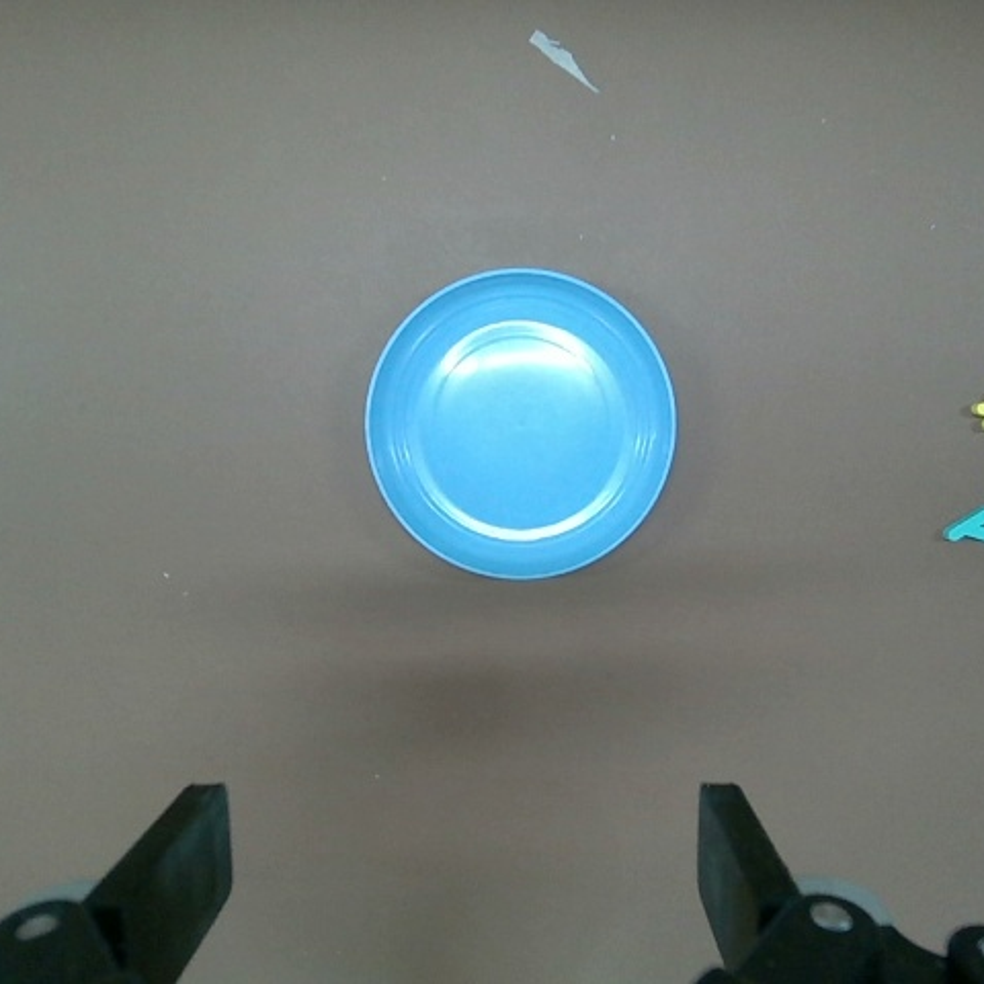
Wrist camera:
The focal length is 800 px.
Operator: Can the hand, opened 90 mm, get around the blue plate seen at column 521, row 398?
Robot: No
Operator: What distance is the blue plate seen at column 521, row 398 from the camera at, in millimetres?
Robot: 520 mm
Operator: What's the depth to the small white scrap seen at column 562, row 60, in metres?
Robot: 0.502 m
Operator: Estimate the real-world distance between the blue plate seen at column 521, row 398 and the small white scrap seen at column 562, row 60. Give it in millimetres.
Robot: 216 mm
